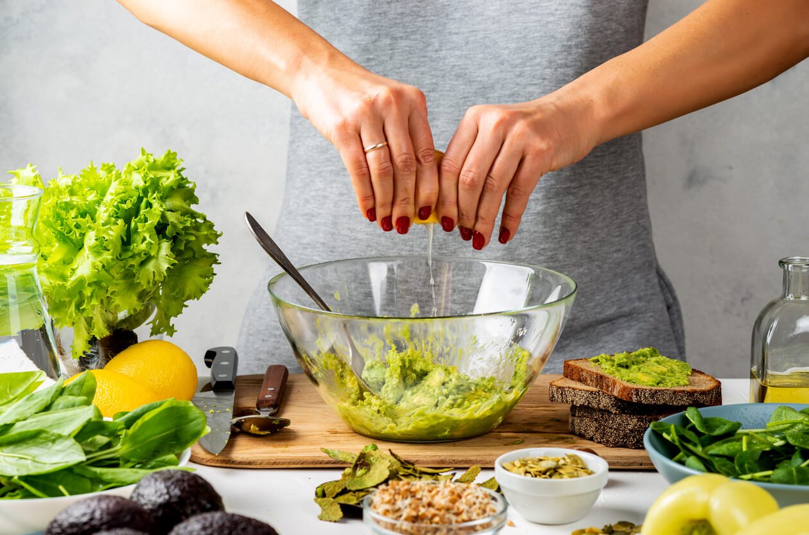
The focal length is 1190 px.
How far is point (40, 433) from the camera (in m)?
0.686
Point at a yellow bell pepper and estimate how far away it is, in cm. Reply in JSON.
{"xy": [709, 507], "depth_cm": 62.7}
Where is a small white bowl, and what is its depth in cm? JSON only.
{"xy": [551, 491], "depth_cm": 72.0}
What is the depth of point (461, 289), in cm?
101.4
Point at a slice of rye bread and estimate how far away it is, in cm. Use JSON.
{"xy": [647, 394], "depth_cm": 83.9}
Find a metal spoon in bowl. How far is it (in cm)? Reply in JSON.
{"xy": [305, 286], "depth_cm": 92.8}
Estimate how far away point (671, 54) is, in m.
1.028
